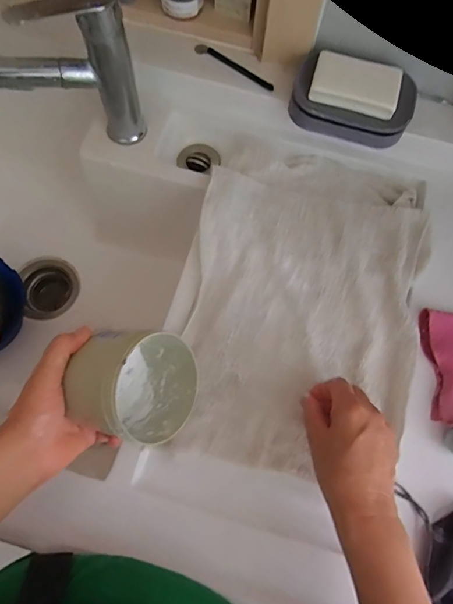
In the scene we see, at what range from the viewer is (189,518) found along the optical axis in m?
0.410

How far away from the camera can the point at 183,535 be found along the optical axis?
405 mm

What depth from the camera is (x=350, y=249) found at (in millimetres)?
511

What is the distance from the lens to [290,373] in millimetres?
461

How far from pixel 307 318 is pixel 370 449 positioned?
0.171m

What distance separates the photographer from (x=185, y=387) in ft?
1.280

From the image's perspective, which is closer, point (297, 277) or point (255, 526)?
point (255, 526)

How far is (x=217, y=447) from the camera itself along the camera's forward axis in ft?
1.412

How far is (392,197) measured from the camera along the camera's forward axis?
0.553m

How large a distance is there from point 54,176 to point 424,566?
2.975ft

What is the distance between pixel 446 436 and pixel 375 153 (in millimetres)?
380

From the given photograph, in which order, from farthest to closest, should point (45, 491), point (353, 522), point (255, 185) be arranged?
point (255, 185)
point (45, 491)
point (353, 522)

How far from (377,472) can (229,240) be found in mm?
299

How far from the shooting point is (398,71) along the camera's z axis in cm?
50.7

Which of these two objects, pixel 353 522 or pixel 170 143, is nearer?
pixel 353 522

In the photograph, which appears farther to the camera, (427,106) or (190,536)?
(427,106)

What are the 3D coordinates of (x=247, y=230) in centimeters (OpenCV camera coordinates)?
(2.6, -8.9, 51.8)

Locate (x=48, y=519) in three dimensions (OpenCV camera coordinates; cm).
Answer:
(-16.8, 20.6, 39.3)

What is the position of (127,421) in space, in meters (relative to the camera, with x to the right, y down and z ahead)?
(-0.094, 0.114, 0.395)

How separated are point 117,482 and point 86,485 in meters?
0.029

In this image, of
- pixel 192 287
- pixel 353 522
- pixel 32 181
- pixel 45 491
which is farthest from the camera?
pixel 32 181

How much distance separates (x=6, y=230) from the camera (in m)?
0.847

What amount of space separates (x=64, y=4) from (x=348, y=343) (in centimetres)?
44.1
